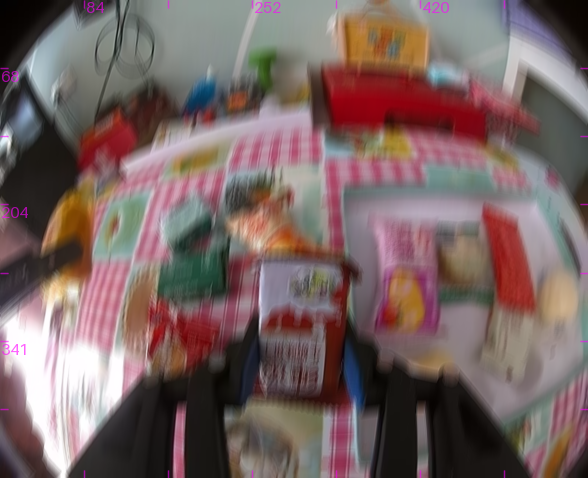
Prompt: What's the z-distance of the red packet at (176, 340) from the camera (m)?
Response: Around 0.15m.

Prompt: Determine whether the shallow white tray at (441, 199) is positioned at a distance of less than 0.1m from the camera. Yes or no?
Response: No.

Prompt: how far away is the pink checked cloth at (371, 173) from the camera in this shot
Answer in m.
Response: Around 0.24m.

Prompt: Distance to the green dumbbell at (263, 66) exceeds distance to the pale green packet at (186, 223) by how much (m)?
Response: Around 0.18m.

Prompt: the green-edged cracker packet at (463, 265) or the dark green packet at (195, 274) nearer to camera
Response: The green-edged cracker packet.

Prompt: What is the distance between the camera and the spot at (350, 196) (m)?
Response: Around 0.21m.

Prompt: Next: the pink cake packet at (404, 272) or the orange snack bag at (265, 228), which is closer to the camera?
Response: The pink cake packet.

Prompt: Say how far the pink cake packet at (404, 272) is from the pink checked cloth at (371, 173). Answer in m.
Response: Around 0.15m.

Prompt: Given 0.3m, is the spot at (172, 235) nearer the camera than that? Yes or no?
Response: Yes.

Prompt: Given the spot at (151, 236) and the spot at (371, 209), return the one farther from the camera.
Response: The spot at (151, 236).

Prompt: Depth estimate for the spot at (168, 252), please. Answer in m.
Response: Around 0.24m.

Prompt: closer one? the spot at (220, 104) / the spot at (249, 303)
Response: The spot at (249, 303).

